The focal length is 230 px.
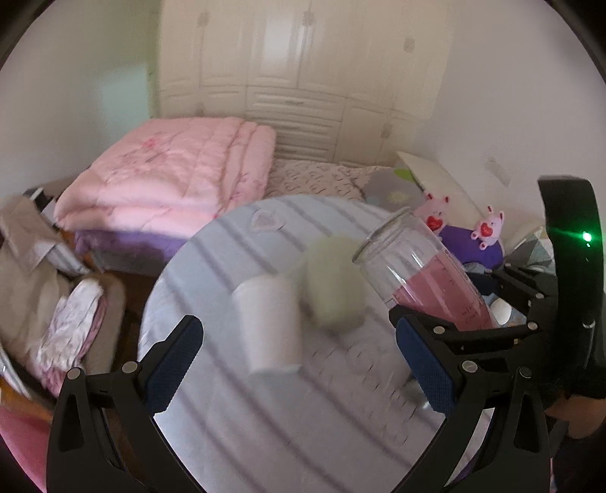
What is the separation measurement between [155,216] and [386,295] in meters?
0.827

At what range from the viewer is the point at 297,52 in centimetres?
127.0

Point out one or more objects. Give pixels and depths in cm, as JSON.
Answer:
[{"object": "folded pink quilt", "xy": [166, 175], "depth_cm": 74.7}, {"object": "round striped table", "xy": [235, 424], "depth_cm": 18.3}, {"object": "white paper cup", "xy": [270, 322], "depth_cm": 22.1}]

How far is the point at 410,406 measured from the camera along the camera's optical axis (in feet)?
0.695

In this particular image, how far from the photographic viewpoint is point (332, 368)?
244mm

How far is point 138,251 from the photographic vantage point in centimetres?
83.7

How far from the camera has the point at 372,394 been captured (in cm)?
22.4

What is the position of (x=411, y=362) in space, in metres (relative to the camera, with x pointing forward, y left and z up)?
(0.088, -0.051, -0.051)

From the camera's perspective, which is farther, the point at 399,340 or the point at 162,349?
the point at 399,340

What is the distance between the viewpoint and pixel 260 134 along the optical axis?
126.6 cm

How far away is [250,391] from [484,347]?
22.0 cm

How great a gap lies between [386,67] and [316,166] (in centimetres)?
105.0

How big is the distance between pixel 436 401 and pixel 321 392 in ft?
0.627

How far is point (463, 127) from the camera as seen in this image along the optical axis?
3.906 feet

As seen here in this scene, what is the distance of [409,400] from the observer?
0.217 m

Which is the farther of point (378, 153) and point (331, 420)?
point (378, 153)

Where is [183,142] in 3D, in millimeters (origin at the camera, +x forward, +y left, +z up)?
(961, 559, 526)

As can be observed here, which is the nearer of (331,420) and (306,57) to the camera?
(331,420)
